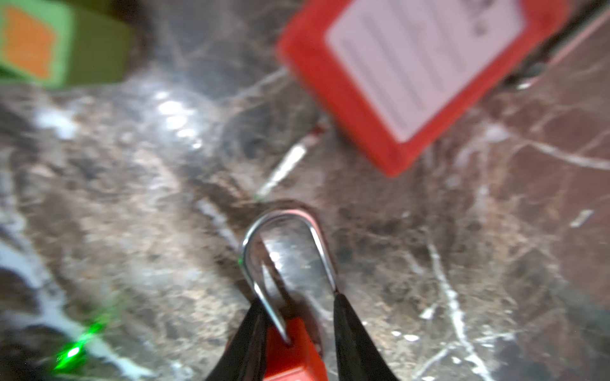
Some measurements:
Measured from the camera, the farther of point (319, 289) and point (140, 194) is point (319, 289).
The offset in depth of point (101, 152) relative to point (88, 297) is -2.2 centimeters.
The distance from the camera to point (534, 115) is 7.3 centimeters.
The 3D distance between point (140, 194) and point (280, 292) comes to 6.4 centimeters.
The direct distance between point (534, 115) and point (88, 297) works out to 17.4 centimeters.
